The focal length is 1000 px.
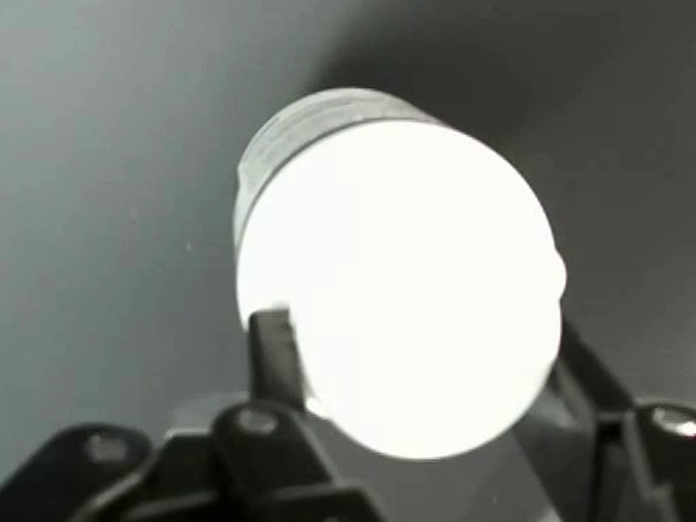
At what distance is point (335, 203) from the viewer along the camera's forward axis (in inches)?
6.66

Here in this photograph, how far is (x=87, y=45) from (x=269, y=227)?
136mm

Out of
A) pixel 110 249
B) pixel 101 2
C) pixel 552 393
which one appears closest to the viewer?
pixel 552 393

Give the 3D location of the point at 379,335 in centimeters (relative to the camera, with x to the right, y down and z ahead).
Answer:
(0.5, 1.2, 16.9)

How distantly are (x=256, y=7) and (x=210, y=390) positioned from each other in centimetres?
12.6

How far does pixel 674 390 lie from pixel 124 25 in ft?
0.679

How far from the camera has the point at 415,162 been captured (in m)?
0.170

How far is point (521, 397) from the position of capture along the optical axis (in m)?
0.170

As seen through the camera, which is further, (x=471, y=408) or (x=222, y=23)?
(x=222, y=23)

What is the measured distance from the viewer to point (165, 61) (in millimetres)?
285

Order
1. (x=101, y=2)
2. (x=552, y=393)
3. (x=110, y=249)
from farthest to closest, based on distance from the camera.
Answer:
(x=110, y=249)
(x=101, y=2)
(x=552, y=393)

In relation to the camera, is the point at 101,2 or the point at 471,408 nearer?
the point at 471,408

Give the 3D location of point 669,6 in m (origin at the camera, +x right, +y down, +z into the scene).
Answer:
(0.088, -0.071, 0.288)

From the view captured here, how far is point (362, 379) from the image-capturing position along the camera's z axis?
17.0 centimetres

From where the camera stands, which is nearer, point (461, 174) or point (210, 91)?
point (461, 174)

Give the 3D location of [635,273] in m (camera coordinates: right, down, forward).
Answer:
(0.087, 0.004, 0.319)

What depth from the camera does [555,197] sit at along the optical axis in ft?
1.012

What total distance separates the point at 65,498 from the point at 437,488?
0.249 meters

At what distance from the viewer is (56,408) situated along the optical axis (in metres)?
0.328

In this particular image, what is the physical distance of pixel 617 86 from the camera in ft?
0.971

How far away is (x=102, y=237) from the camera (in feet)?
1.001

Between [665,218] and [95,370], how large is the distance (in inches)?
7.26
